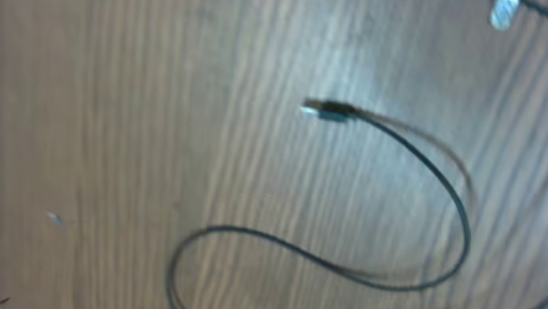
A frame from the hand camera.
Question: what depth is point <260, 91> at
No need to be exact.
Answer: 32 cm

Question: Using depth, how far is point <98, 292> from point <494, 140>? No need to be exact.
Answer: 35 cm

Question: I'd like the distance from the camera to point <535, 143>. No need to be exact.
Answer: 28 cm

Question: distance camera point <494, 140>
No need to be exact.
Answer: 29 cm

